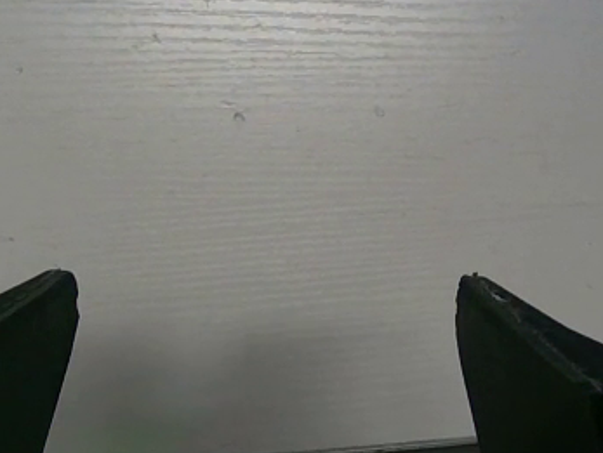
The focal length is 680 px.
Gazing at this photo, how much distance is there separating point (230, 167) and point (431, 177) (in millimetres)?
79

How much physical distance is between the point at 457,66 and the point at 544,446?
0.637 feet

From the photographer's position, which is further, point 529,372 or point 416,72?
point 416,72

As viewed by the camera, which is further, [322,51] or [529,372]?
[322,51]

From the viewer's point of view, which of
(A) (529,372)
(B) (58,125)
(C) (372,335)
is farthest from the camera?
(C) (372,335)

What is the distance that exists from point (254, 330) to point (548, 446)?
0.18 meters

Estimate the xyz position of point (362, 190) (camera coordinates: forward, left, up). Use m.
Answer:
(0.266, -0.024, 0.014)

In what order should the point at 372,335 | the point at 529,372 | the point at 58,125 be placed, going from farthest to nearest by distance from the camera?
the point at 372,335
the point at 58,125
the point at 529,372

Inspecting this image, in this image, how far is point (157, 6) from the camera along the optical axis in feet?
0.82

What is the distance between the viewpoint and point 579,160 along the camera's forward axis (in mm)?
276

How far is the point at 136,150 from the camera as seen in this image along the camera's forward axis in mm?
254

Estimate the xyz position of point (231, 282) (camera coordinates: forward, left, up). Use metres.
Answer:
(0.264, 0.027, -0.021)

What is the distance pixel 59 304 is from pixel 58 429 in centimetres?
14.2

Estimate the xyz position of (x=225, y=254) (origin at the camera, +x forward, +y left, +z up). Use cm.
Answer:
(26.2, 2.9, -1.1)

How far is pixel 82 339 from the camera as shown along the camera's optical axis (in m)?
0.26

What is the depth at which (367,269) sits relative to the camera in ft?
0.88

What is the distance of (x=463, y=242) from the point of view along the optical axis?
27.3 centimetres

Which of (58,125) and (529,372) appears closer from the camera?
(529,372)

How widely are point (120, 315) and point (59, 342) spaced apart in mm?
122

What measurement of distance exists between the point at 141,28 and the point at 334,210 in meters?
0.10

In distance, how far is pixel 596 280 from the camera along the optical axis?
282 millimetres

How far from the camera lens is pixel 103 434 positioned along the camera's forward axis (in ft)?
0.86

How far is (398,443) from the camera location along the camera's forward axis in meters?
0.28
